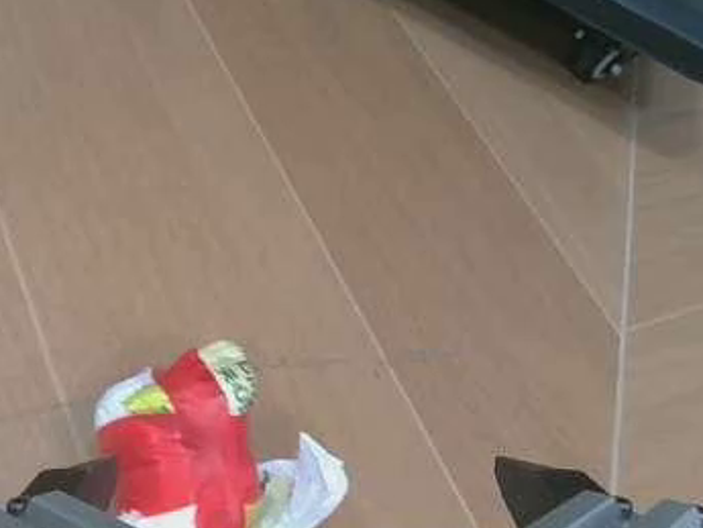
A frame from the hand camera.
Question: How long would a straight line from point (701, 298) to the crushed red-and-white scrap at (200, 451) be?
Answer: 33.4 cm.

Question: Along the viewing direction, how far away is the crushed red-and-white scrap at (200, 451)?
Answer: 25.5 cm.

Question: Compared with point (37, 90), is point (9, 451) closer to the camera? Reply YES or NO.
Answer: YES.

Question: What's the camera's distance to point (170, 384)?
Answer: 26.3 cm.

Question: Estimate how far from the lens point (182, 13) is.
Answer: 45.3 cm.

